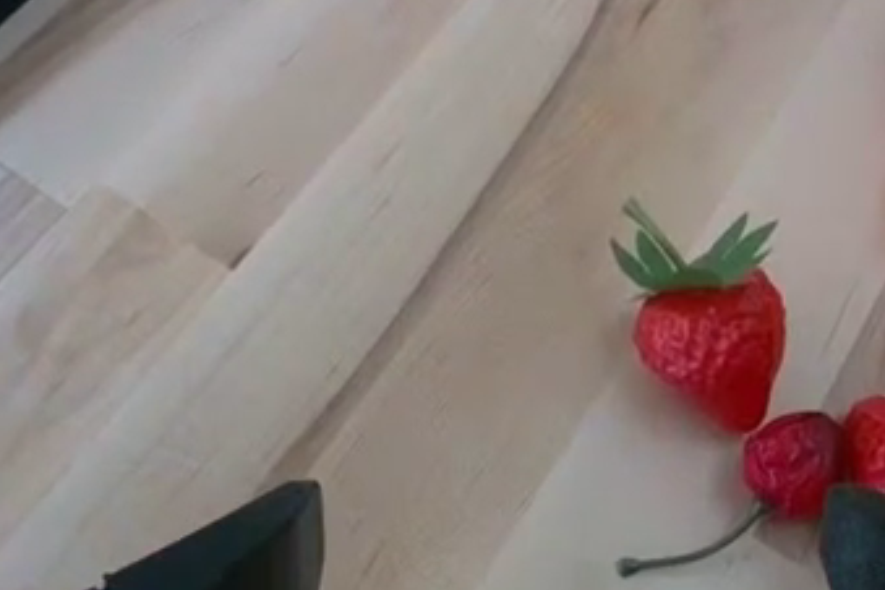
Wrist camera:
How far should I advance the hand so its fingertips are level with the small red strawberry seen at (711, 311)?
The gripper's remaining advance to be level with the small red strawberry seen at (711, 311) is 7.0 cm.

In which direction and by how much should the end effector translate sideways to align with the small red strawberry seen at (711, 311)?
The left/right gap between the gripper fingers and the small red strawberry seen at (711, 311) measures 3.3 cm right.

